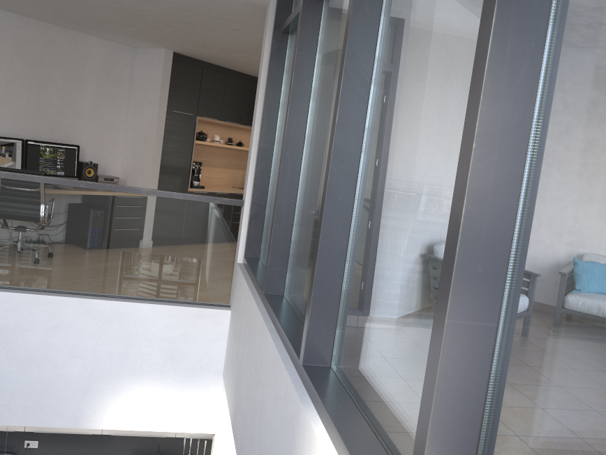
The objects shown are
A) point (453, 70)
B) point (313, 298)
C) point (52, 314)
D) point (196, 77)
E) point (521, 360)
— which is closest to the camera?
point (521, 360)

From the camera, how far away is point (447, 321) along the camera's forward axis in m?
1.32

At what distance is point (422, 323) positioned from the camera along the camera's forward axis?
174cm

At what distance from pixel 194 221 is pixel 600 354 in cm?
424

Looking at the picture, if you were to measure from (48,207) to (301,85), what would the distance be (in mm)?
2370

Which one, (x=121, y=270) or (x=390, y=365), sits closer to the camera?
(x=390, y=365)

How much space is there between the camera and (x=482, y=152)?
129 cm

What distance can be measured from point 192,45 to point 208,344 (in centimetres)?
415

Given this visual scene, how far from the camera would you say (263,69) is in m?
4.87

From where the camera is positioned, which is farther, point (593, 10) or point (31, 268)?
point (31, 268)

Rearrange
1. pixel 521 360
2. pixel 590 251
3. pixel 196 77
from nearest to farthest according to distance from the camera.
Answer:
pixel 590 251 < pixel 521 360 < pixel 196 77

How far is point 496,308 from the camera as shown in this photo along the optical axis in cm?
134

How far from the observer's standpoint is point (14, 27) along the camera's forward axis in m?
7.10

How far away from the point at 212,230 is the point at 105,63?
4260mm

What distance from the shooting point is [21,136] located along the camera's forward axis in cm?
741

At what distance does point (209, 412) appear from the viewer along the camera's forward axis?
516 centimetres

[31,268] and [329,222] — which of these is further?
[31,268]

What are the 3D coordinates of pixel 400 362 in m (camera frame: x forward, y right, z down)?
(1.87, 0.29, 0.41)

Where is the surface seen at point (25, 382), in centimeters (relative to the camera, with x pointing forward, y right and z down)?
(485, -215, 120)

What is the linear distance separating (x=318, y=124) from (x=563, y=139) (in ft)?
7.44

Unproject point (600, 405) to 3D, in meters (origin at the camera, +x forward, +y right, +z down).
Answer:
(1.02, 0.49, 0.29)

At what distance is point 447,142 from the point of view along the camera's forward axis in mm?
1712

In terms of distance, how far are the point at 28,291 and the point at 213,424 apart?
72.0 inches
